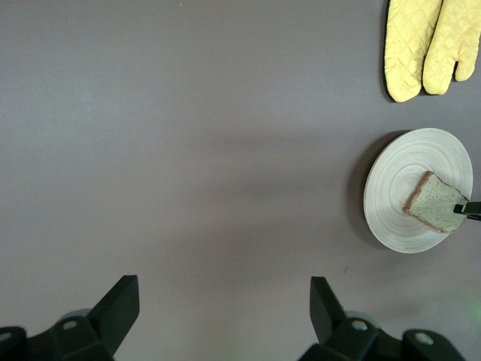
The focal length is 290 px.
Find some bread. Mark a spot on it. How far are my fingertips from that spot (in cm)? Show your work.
Where the fingertips would meet: at (224, 293), depth ≈ 16.4 cm
Bread: at (436, 202), depth ≈ 71.9 cm
Forward = object depth - fingertip depth = 71.9 - 16.4 = 55.5 cm
Right of the fingertips ≈ 49.2 cm
Down from the fingertips ≈ -1.5 cm
Distance = sqrt(forward^2 + right^2 + down^2) = sqrt(55.5^2 + 49.2^2 + (-1.5)^2) = 74.2 cm
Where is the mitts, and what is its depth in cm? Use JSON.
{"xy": [428, 45], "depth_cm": 63.9}
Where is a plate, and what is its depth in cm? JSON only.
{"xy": [386, 197], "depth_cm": 69.8}
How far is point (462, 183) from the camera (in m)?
0.74
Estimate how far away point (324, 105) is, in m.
0.63
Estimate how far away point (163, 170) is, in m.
0.58
